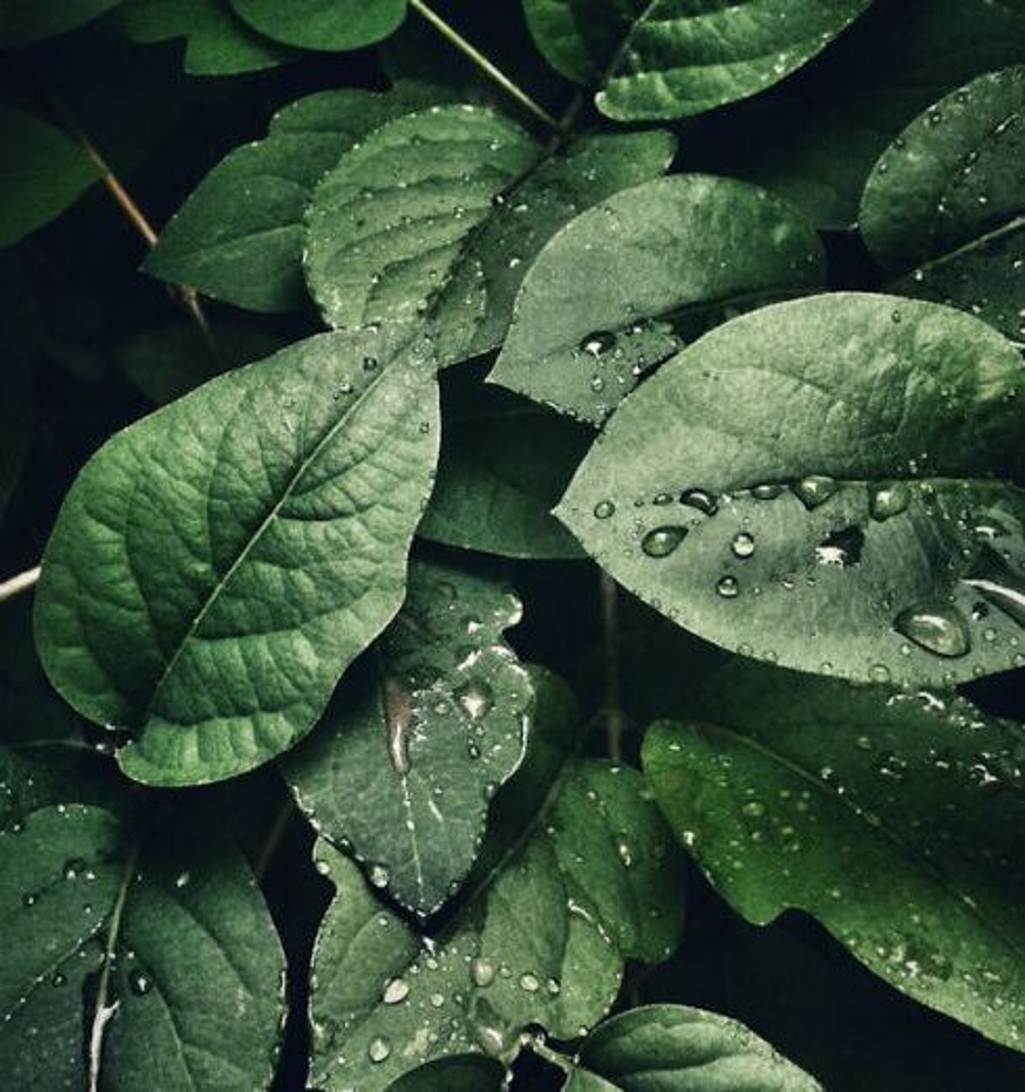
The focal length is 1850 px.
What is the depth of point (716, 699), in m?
0.22
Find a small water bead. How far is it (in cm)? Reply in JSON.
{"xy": [936, 628], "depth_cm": 19.2}
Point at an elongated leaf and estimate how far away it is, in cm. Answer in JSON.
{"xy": [237, 555], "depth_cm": 20.5}
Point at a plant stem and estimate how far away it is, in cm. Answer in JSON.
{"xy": [611, 666], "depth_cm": 23.4}
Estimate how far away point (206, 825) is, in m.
0.22
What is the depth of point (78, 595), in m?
0.21
